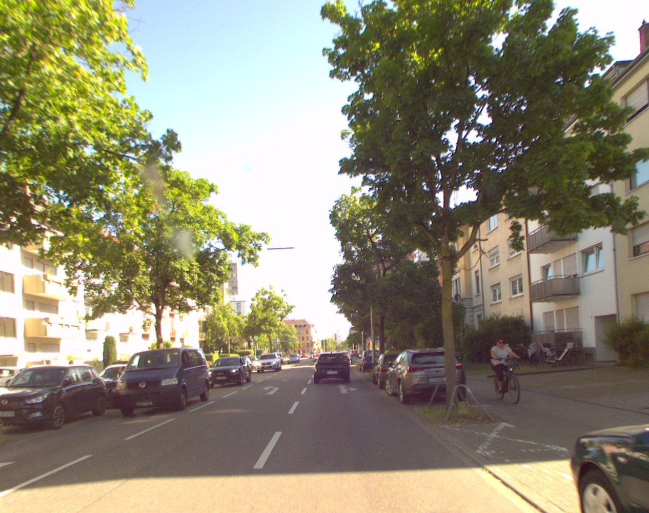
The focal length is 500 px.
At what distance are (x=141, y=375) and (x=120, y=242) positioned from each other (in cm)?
653

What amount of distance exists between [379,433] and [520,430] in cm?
251

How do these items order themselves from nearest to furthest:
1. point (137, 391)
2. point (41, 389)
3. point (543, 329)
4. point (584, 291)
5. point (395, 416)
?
point (395, 416) < point (41, 389) < point (137, 391) < point (584, 291) < point (543, 329)

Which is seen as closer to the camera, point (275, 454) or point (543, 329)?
point (275, 454)

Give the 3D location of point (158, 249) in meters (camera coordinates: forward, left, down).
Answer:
(21.17, 7.01, -0.23)

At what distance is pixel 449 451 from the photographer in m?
7.07

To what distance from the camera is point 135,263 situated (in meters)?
19.5

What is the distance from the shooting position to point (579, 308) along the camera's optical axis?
25845 mm

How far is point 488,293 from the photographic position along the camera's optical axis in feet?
131

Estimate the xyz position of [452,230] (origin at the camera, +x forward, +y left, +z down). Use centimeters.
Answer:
(1232, -306, -58)

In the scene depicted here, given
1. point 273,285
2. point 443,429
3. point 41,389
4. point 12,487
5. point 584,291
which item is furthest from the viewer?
point 273,285

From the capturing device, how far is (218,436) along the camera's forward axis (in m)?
8.80

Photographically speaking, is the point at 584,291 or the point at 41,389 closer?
the point at 41,389

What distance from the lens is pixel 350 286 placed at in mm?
24270

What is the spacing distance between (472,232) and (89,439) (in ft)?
30.9

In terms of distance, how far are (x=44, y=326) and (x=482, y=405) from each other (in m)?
29.4

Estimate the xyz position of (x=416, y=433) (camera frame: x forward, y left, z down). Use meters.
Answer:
(8.74, -1.67, 3.20)

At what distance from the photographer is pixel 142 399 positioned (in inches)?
542

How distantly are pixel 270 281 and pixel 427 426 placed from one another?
202 ft

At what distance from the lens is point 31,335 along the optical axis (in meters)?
31.3

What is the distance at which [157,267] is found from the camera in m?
23.5

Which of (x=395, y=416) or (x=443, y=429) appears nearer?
(x=443, y=429)

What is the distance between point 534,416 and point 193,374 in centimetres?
1044
